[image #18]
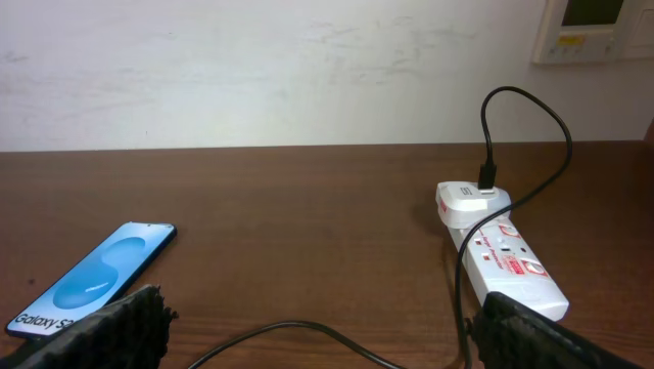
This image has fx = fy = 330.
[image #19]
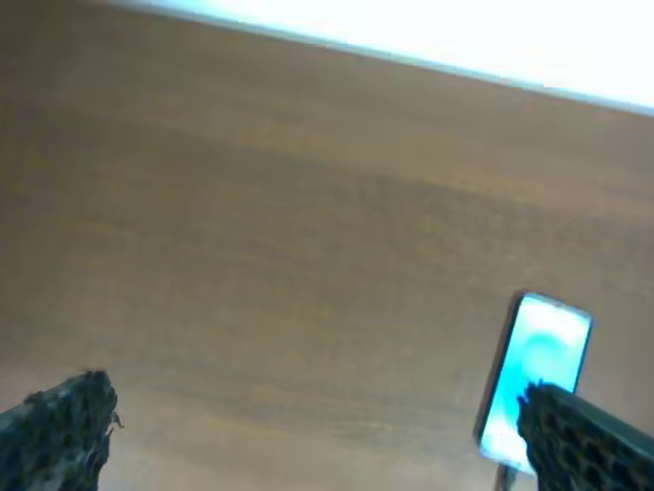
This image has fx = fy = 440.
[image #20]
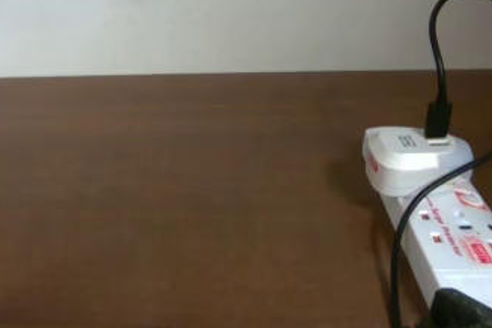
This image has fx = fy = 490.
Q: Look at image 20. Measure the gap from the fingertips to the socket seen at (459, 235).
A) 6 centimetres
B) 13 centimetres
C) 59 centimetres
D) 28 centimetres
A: D
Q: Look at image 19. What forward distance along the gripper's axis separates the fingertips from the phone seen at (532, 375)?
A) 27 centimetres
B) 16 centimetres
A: A
